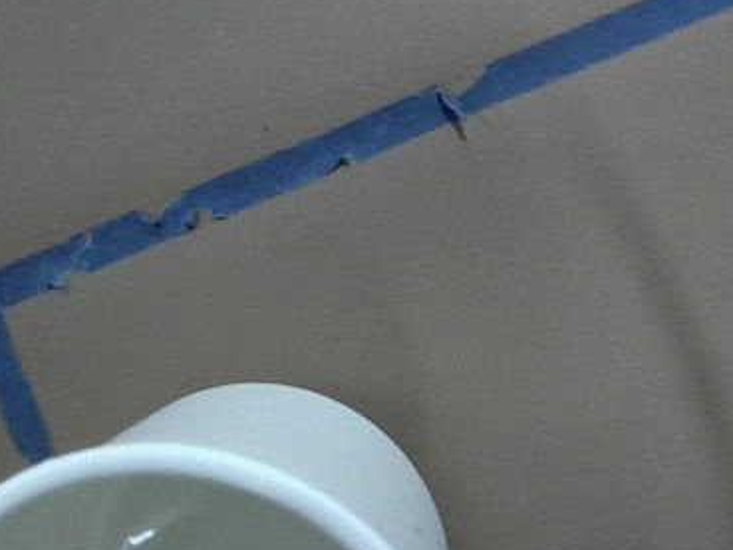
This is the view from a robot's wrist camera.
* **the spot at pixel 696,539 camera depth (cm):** 21.5
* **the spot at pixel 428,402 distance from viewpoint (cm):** 21.9
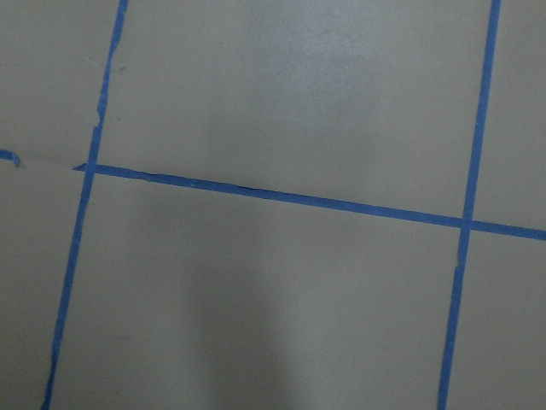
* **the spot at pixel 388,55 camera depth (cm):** 42.2
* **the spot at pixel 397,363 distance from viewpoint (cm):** 40.5
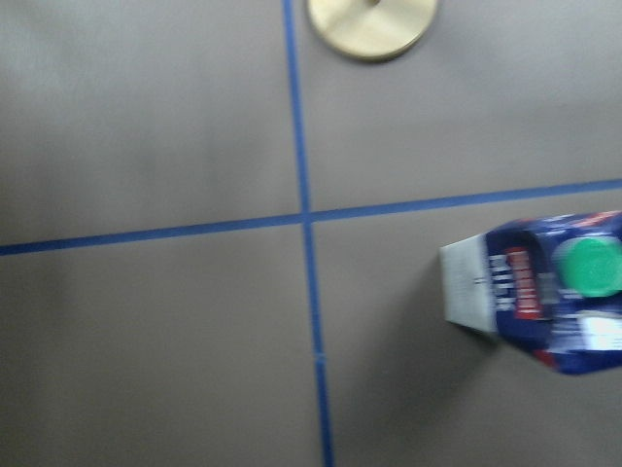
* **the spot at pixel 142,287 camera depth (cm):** 44.8
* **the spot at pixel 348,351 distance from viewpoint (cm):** 43.3
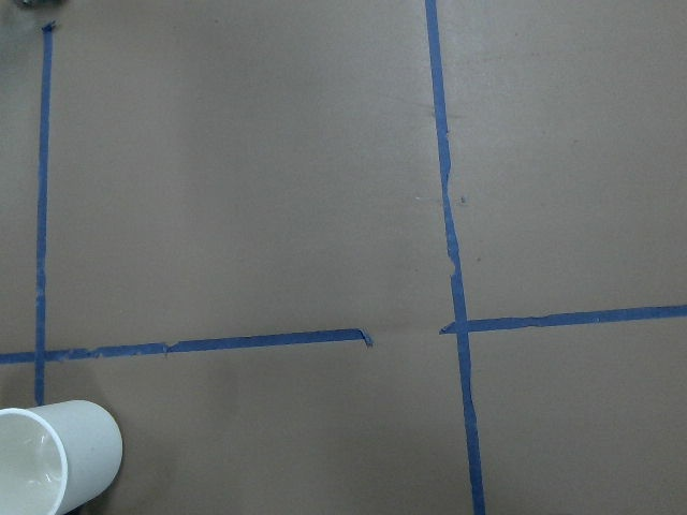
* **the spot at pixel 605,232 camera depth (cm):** 42.7
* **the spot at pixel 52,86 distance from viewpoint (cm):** 51.5
